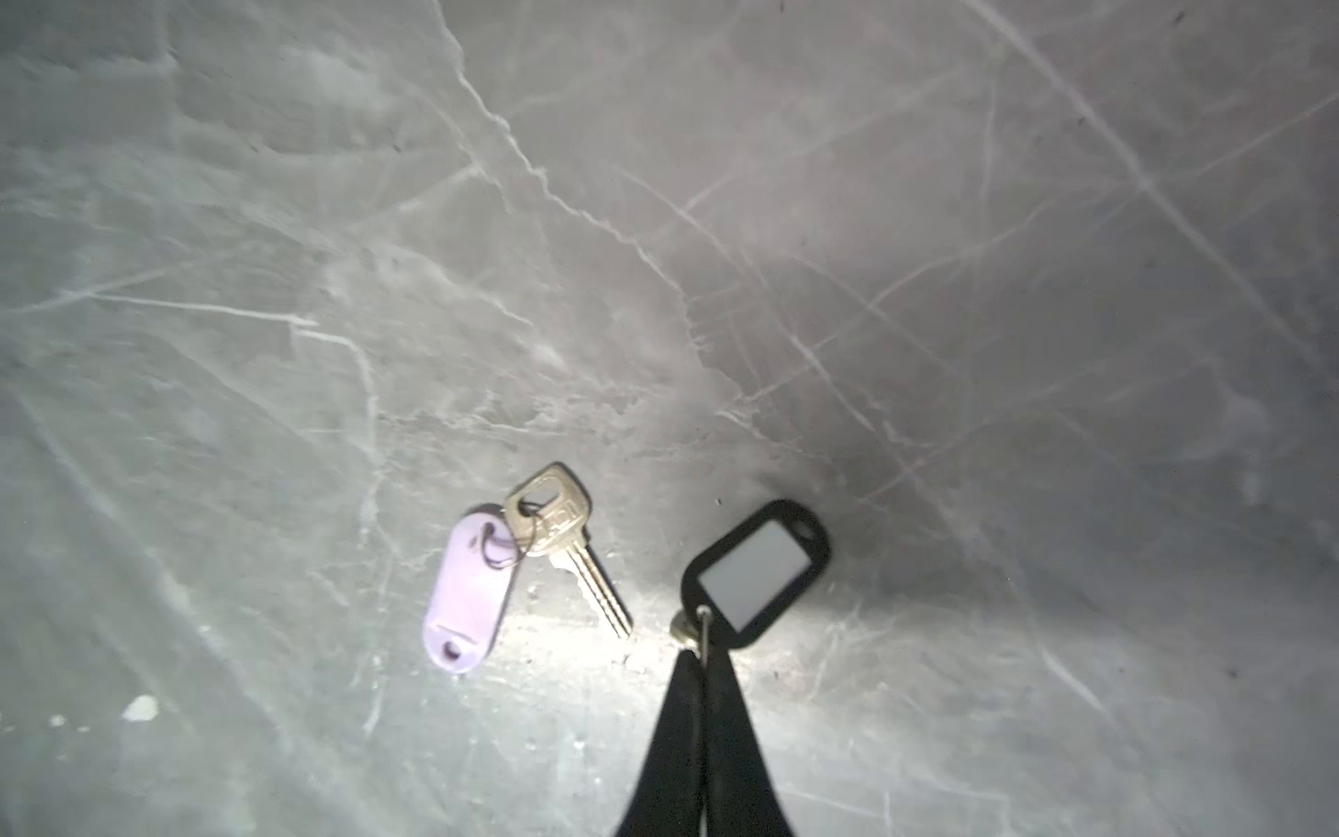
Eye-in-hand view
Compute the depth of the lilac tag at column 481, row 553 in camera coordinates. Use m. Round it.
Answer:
0.14 m
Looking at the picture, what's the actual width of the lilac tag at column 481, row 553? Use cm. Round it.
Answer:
2 cm
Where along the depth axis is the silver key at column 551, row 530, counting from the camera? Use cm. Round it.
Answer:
14 cm
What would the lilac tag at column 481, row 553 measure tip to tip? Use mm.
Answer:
50 mm
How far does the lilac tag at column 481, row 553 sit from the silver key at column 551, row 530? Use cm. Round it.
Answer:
2 cm
